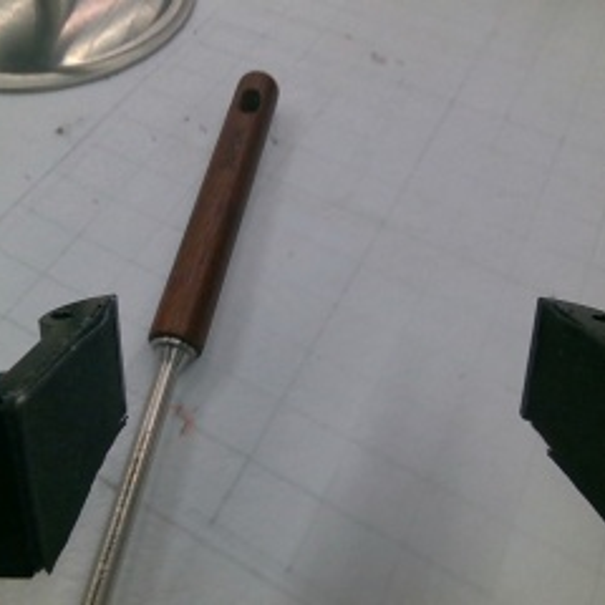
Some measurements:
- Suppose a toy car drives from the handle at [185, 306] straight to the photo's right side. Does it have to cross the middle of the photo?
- yes
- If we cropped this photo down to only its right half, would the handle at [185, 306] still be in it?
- no
